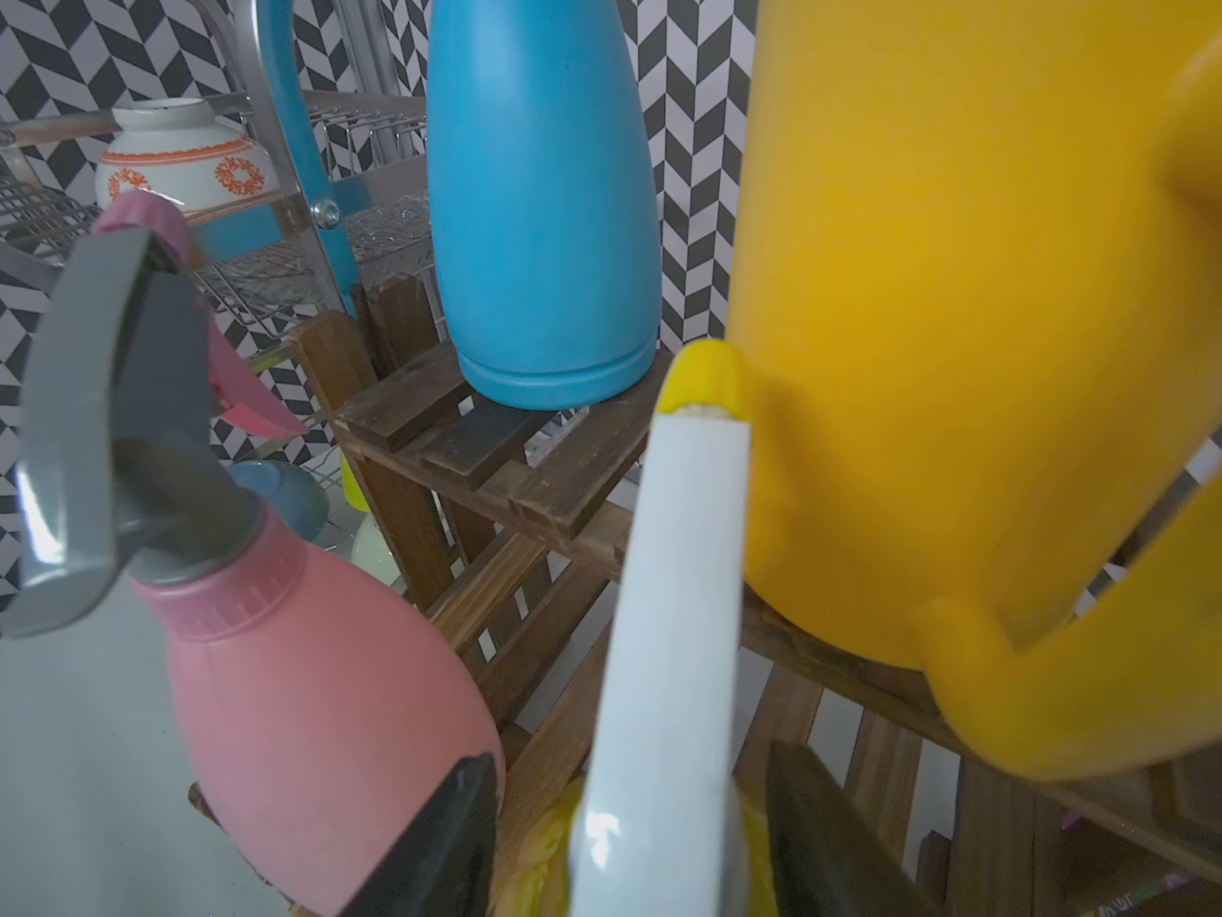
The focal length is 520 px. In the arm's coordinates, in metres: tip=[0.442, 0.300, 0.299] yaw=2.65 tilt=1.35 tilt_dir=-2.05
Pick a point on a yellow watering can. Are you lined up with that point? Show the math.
Yellow watering can: pixel (982, 301)
Spot straight below the gripper: (620, 772)
Gap right in the picture ≈ 0.055 m
Gap up in the picture ≈ 0.035 m
Picture right, in the arm's axes = (cos(yaw), sin(yaw)) = (cos(2.65), sin(2.65)) = (-0.882, 0.472)
Picture up, in the arm's axes = (-sin(yaw), cos(yaw)) = (-0.472, -0.882)
Move = gap right × picture right + gap up × picture up = 0.055 × (-0.882, 0.472) + 0.035 × (-0.472, -0.882) = (-0.065, -0.005) m
New position = tip + move = (0.442, 0.300) + (-0.065, -0.005) = (0.377, 0.295) m
Length of the move = √((-0.065)² + (-0.005)²) = 0.065 m
Lined up (within 0.02 m)? 0.065 ≥ 0.02, so no
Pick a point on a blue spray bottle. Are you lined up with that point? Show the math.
Blue spray bottle: pixel (536, 180)
Spot straight below the gripper: (620, 772)
Gap right in the picture ≈ -0.021 m
Gap up in the picture ≈ 0.127 m
Picture right, in the arm's axes = (cos(yaw), sin(yaw)) = (cos(2.65), sin(2.65)) = (-0.882, 0.472)
Picture up, in the arm's axes = (-sin(yaw), cos(yaw)) = (-0.472, -0.882)
Move = gap right × picture right + gap up × picture up = -0.021 × (-0.882, 0.472) + 0.127 × (-0.472, -0.882) = (-0.041, -0.122) m
New position = tip + move = (0.442, 0.300) + (-0.041, -0.122) = (0.401, 0.178) m
Length of the move = √((-0.041)² + (-0.122)²) = 0.129 m
Lined up (within 0.02 m)? 0.129 ≥ 0.02, so no
